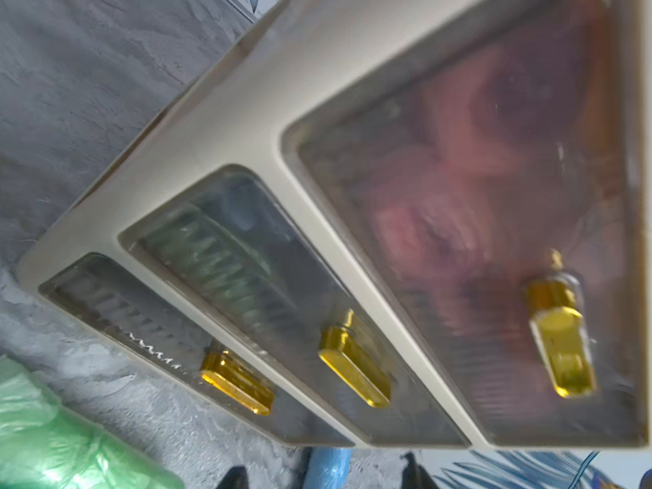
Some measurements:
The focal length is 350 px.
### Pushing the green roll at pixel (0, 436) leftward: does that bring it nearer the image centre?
No.

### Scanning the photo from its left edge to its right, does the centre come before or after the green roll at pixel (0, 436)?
After.

